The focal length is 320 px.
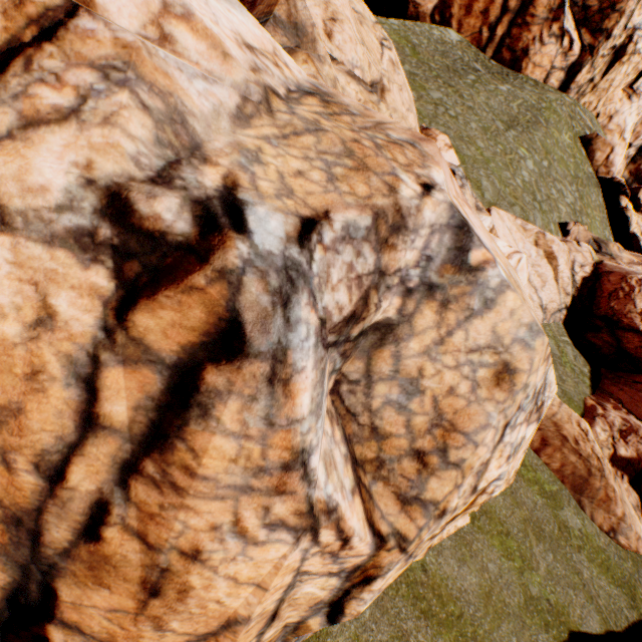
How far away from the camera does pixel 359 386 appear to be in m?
4.79

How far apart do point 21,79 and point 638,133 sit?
65.0 metres

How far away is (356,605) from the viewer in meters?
5.36

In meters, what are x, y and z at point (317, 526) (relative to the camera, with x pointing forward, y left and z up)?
(3.99, 0.04, -2.55)

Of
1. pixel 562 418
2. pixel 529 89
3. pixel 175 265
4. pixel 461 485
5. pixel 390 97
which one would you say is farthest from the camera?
pixel 529 89

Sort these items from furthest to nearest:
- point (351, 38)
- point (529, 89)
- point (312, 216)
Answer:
point (529, 89), point (351, 38), point (312, 216)

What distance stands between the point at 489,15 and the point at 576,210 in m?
20.6

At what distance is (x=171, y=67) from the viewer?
3346 mm

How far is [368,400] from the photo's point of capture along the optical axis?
15.8ft

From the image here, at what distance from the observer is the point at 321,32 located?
44.2ft

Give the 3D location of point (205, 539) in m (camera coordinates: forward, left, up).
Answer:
(3.74, 1.35, -2.54)

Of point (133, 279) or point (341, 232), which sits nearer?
point (133, 279)

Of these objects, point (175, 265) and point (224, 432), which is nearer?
point (175, 265)

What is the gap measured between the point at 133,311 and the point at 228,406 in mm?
1324

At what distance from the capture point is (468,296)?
185 inches

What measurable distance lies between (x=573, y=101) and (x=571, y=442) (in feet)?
125

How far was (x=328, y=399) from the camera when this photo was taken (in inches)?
188

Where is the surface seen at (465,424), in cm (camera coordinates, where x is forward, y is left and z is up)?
(483, -218, -156)

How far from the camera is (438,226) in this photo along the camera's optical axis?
176 inches

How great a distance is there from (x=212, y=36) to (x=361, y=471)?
19.8ft

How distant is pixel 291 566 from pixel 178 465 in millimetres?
2179

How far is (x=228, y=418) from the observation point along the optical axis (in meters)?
3.20

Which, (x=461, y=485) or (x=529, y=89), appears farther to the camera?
(x=529, y=89)
